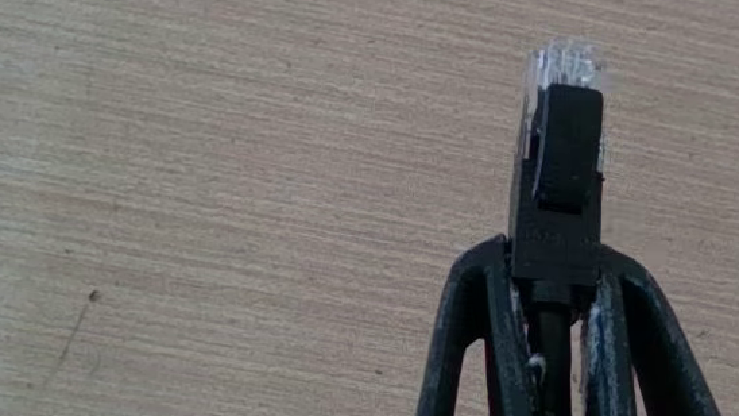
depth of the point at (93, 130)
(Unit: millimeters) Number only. 270
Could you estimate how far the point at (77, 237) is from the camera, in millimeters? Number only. 262
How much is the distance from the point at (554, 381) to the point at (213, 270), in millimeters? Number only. 164
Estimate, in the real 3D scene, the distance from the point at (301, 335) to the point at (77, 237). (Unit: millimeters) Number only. 70
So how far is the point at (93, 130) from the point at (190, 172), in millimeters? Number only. 31
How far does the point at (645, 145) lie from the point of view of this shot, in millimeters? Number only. 270
